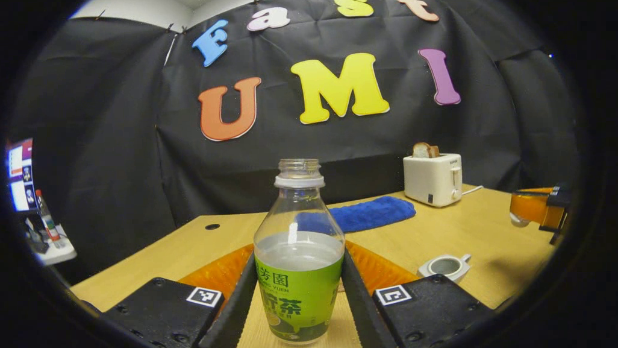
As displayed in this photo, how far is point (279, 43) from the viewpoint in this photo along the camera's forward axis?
1.980 feet

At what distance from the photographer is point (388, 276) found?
85 millimetres

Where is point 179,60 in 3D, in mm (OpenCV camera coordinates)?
(-666, -659, 645)

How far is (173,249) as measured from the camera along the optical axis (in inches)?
14.15

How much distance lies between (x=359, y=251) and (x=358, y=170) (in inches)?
21.51

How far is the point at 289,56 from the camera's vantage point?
60.9 centimetres

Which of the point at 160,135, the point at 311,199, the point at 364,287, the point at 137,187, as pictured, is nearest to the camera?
the point at 364,287

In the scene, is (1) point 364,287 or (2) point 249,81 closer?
(1) point 364,287

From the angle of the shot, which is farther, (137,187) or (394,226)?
(137,187)

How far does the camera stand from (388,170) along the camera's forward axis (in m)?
0.646

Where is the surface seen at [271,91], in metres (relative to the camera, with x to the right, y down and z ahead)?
(-0.137, -0.348, 0.638)

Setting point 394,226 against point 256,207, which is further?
point 256,207

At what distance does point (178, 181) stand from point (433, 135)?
3.517 feet

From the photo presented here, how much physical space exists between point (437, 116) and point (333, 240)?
2.465 ft

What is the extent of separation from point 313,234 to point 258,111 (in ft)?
2.131

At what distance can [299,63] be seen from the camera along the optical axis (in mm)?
606

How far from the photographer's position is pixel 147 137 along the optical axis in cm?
59.1

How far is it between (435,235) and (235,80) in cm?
87.6

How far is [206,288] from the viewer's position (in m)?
0.071

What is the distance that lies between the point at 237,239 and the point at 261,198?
27.1 cm

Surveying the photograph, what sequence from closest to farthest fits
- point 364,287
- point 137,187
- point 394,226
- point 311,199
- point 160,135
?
point 364,287 → point 311,199 → point 394,226 → point 137,187 → point 160,135

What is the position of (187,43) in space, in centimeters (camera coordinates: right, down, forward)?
(-65.7, -80.4, 64.4)

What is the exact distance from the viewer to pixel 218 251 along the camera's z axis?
370 mm
